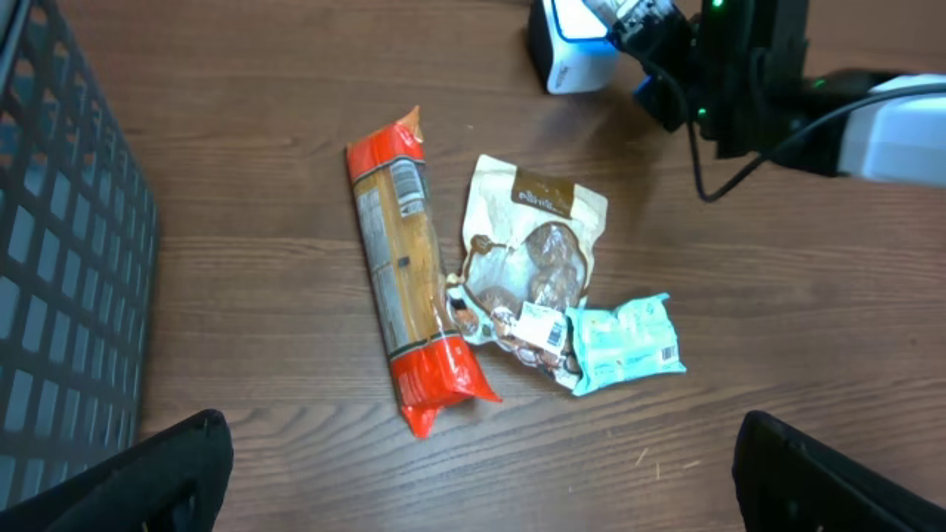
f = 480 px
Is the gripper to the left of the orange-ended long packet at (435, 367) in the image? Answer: nope
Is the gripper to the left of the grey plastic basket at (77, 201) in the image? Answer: nope
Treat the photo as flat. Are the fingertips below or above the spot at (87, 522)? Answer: above
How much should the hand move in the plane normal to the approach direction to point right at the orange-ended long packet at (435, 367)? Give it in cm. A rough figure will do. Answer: left: 3 cm, down: 17 cm
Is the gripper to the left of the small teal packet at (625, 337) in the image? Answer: yep
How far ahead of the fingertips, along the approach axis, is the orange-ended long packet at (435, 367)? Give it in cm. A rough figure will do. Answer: 24 cm
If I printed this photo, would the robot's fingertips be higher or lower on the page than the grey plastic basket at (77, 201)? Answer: lower
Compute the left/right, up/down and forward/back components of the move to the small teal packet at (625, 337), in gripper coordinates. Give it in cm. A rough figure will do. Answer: right: 14 cm, down: 19 cm, forward: 31 cm
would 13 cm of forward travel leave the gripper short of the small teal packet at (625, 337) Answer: yep
